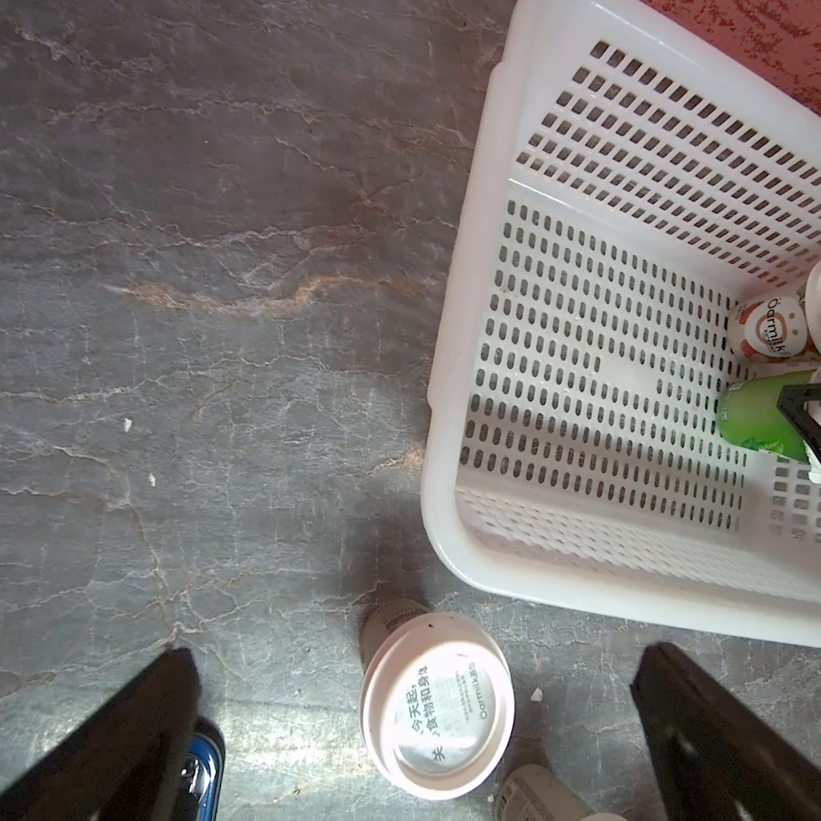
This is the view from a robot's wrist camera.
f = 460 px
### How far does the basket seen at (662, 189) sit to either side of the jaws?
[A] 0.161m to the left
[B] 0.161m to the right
[B] 0.161m to the right

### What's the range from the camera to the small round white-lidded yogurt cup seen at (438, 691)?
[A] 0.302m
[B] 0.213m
[B] 0.213m

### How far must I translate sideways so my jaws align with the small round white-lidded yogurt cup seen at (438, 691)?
0.010m to the right.

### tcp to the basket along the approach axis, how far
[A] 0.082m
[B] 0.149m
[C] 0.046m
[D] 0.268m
[D] 0.268m

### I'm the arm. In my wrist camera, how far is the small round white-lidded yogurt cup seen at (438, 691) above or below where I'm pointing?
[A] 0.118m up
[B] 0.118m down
[B] 0.118m down

